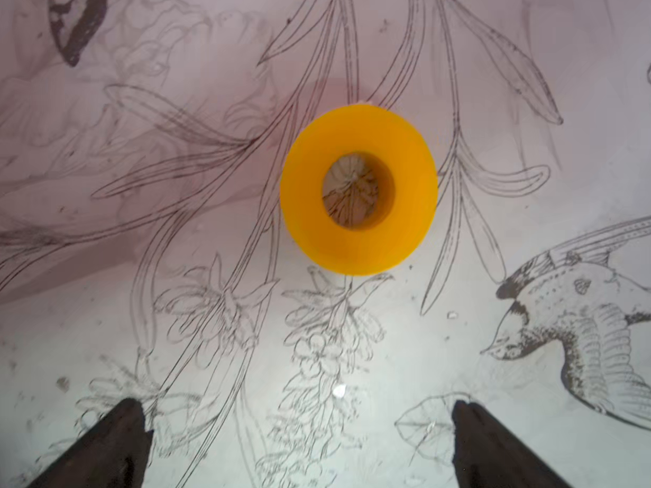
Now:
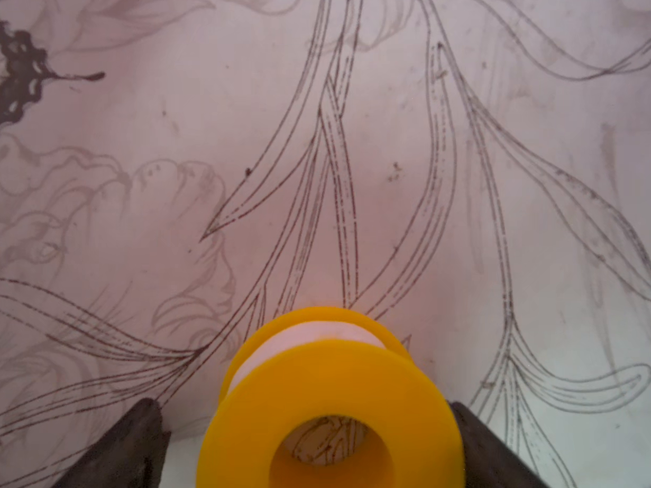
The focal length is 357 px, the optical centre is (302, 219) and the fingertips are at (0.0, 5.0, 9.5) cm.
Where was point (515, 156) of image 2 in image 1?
[464, 19]
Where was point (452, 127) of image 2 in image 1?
out of view
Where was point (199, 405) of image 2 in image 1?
[252, 176]
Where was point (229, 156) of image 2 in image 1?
[276, 10]
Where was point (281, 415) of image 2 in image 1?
[328, 153]
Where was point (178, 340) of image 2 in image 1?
[240, 132]
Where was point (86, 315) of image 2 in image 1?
[181, 112]
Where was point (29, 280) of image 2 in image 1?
[145, 87]
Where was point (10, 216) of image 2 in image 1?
[133, 43]
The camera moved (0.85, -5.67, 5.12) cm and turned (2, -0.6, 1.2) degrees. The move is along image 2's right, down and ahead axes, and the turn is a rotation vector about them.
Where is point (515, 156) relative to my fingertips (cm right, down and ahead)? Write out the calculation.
Same point in image 1: (464, 19)
Lens distortion: small, but non-square pixels can throw off triangulation
Depth ≈ 9.5 cm
Right of the camera = (x − centre x) × depth / focal length = (515 − 302) × 9.5 / 357 = 5.7 cm
Down from the camera = (y − centre y) × depth / focal length = (156 − 219) × 9.5 / 357 = -1.7 cm
From the fingertips = (right, down, depth) − fingertips = (5.7, -1.7, 9.5) − (0.0, 5.0, 9.5) = (5.7, -6.7, 0.0) cm
Between the fingers? no
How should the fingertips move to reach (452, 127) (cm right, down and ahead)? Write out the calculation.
Same point in image 1: out of view, so can't triangulate
Depth ≈ 9.4 cm
Right of the camera = (x − centre x) × depth / focal length = (452 − 302) × 9.4 / 357 = 3.9 cm
Down from the camera = (y − centre y) × depth / focal length = (127 − 219) × 9.4 / 357 = -2.4 cm
From the fingertips = (right, down, depth) − fingertips = (3.9, -2.4, 9.4) − (0.0, 5.0, 9.5) = (3.9, -7.4, -0.1) cm
Between the fingers? no
